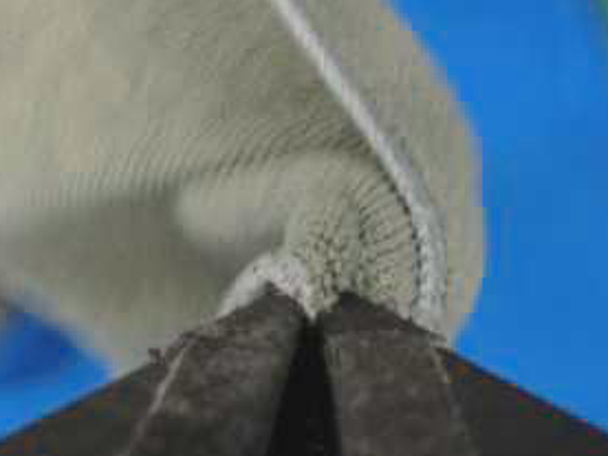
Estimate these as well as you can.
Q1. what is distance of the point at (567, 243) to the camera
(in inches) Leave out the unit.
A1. 26.7

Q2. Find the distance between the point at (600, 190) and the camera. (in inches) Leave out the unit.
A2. 27.4

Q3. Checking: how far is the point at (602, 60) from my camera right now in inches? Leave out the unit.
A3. 29.1

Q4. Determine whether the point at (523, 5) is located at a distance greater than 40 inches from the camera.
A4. No

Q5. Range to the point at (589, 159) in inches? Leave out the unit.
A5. 27.7

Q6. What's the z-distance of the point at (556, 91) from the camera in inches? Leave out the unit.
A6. 28.5

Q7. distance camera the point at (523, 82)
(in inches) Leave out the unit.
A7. 28.6

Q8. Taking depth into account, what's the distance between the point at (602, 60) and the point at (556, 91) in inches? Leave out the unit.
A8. 1.3

